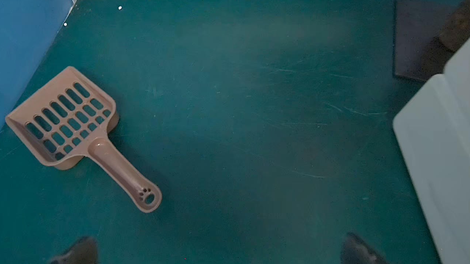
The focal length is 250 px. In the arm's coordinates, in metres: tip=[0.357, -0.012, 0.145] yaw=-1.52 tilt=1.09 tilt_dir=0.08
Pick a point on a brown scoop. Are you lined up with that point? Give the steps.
Brown scoop: pixel (63, 122)
Going straight down, the gripper lands at: (226, 263)
Offset right in the image ≈ -0.181 m
Offset up in the image ≈ 0.126 m
Image right, in the arm's axes = (cos(yaw), sin(yaw)) = (cos(-1.52), sin(-1.52)) = (0.051, -0.999)
Image up, in the arm's axes = (-sin(yaw), cos(yaw)) = (0.999, 0.051)
Move = offset right × image right + offset up × image up = -0.181 × (0.051, -0.999) + 0.126 × (0.999, 0.051) = (0.117, 0.187) m
Target = tip + move = (0.357, -0.012) + (0.117, 0.187) = (0.474, 0.175) m
Length of the move = √(0.117² + 0.187²) = 0.221 m
Lined up (within 0.02 m)? 0.221 ≥ 0.02, so no
